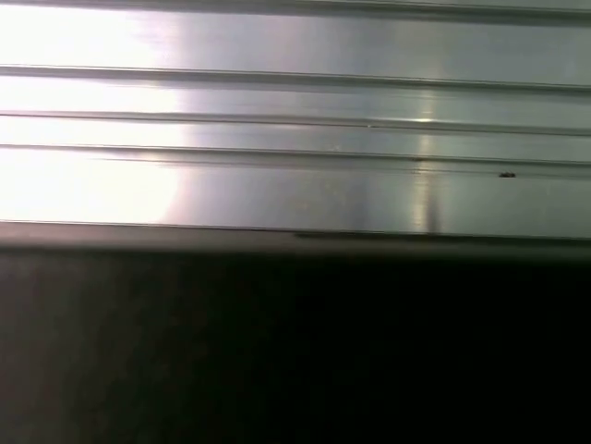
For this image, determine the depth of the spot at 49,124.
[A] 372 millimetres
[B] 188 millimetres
[B] 188 millimetres

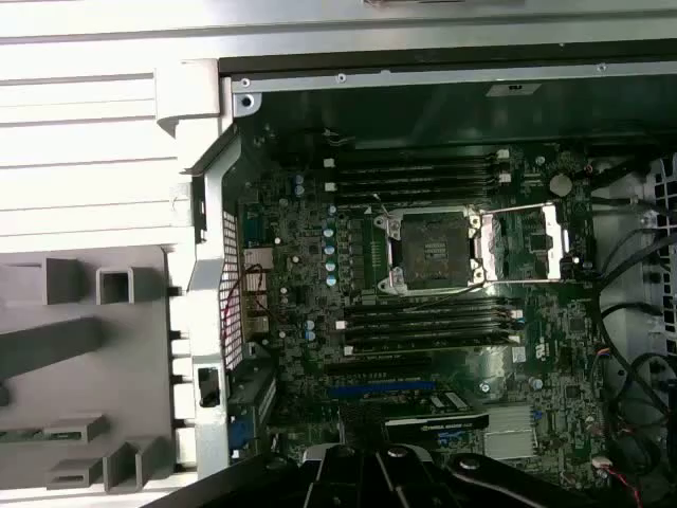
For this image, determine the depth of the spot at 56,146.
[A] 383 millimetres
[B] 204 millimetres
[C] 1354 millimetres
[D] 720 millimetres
[A] 383 millimetres

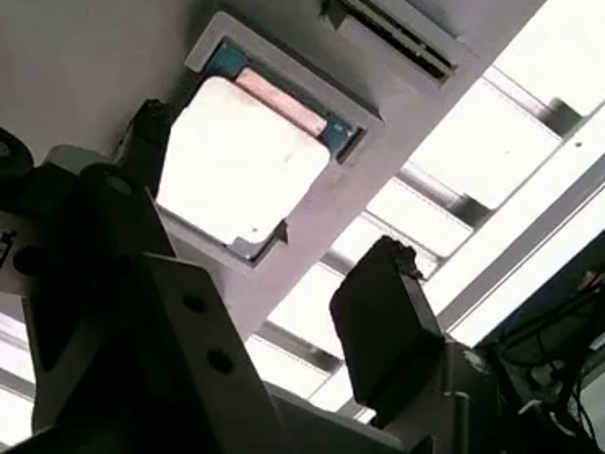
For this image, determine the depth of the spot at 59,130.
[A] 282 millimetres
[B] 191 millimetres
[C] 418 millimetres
[B] 191 millimetres

